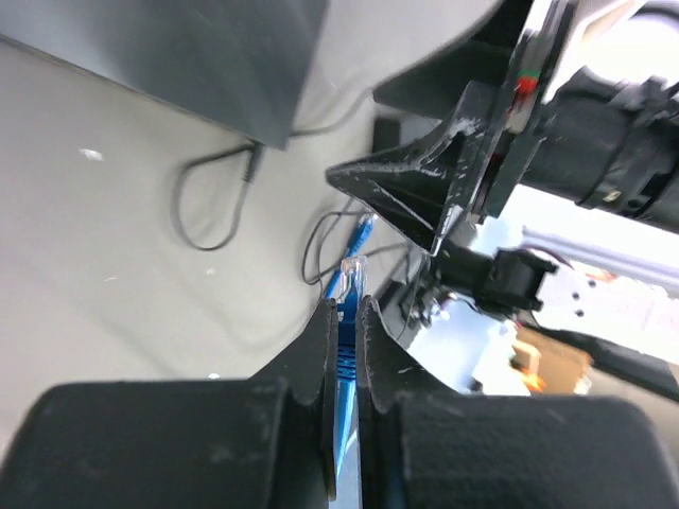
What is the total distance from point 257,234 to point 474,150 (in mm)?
192

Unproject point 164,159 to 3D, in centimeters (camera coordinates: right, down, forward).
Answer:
(-10.4, -5.5, 23.7)

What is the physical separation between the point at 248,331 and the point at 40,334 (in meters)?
0.148

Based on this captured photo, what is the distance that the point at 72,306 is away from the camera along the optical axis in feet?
0.729

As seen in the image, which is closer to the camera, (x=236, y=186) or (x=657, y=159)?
(x=657, y=159)

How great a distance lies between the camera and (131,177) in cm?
22.5

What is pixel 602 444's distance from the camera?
3.0 cm

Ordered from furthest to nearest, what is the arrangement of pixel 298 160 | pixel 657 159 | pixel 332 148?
pixel 332 148, pixel 298 160, pixel 657 159

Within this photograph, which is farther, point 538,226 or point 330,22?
point 538,226

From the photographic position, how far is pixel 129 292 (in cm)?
24.6

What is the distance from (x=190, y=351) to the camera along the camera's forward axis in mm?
296

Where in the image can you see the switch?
[191, 53]

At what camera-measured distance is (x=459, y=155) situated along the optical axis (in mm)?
169

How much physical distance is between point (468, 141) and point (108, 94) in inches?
6.90

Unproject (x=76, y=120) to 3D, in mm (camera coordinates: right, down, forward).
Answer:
(-129, -65, 197)

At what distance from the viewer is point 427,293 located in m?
0.567

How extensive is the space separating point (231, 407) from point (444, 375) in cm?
78.8

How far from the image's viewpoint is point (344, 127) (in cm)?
34.9
